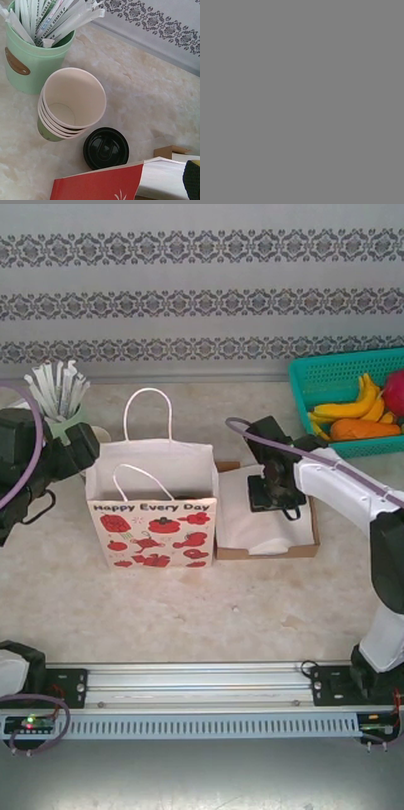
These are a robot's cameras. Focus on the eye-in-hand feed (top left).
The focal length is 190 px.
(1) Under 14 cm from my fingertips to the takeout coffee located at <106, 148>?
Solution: no
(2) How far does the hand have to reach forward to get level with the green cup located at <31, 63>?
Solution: 22.2 cm
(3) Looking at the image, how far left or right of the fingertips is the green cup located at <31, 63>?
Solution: 9.2 cm to the left
